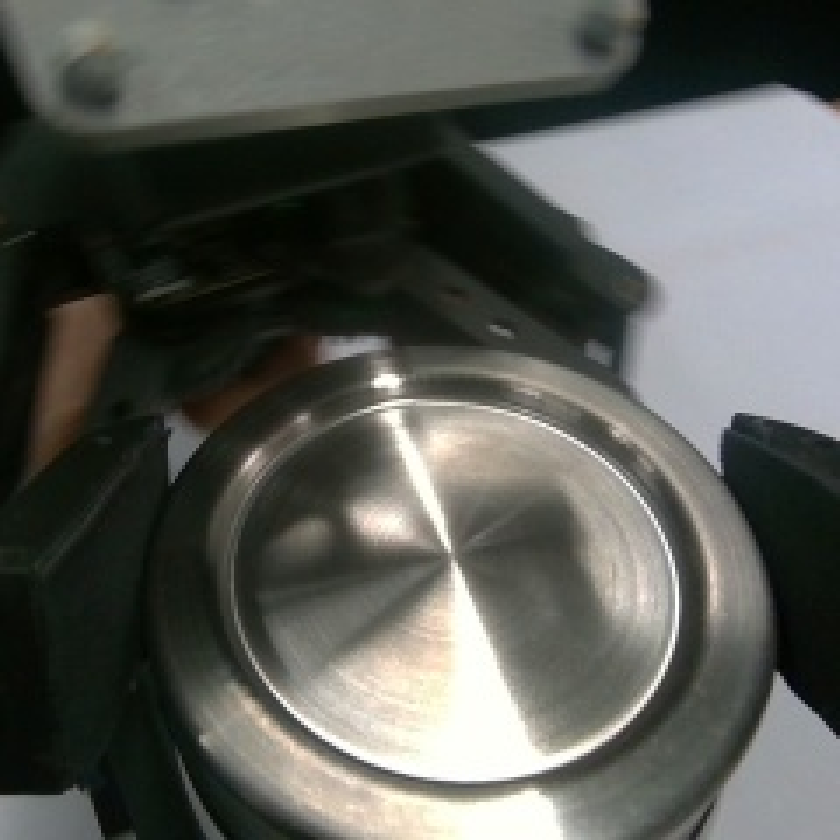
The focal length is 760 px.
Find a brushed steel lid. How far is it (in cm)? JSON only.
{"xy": [456, 603], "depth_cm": 7.6}
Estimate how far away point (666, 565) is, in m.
0.079
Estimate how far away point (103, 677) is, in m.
0.073
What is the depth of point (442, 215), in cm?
13.5
